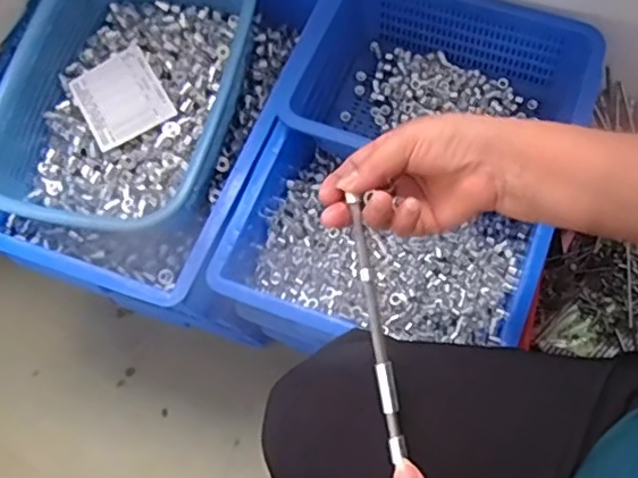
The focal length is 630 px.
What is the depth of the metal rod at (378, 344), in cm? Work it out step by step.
Edges: (353, 195), (400, 466)
Actual size: about 18.9 cm
Apparent size = sqrt((400 - 353)^2 + (466 - 195)^2) = 275 px
Distance = focal length * actual size / apparent size = 630 * 18.9 / 275 = 43.3 cm
